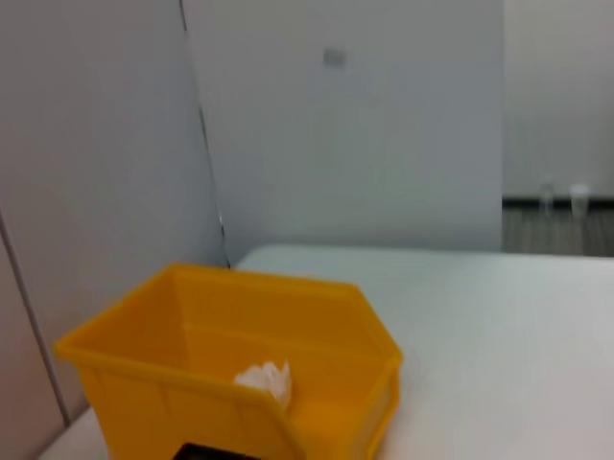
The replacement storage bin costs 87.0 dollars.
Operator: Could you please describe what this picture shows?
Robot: A yellow-orange open bin with a crumpled white item inside sits on a white surface, with plain pale panels behind and beside it.
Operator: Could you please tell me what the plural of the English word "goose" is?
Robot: The plural of "goose" is "geese".
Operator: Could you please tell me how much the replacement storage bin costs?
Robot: 87.0 dollars
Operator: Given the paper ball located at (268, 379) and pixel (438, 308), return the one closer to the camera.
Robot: The paper ball located at (268, 379).
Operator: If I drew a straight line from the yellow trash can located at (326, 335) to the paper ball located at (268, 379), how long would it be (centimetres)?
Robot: 6.2cm.
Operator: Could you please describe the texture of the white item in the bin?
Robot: It looks crumpled and wrinkled.
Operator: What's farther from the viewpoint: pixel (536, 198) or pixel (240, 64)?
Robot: Pixel (536, 198).
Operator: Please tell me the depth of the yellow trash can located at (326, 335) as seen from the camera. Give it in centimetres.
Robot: 46.8cm.
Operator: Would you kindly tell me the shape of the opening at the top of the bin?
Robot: The opening is roughly rectangular.
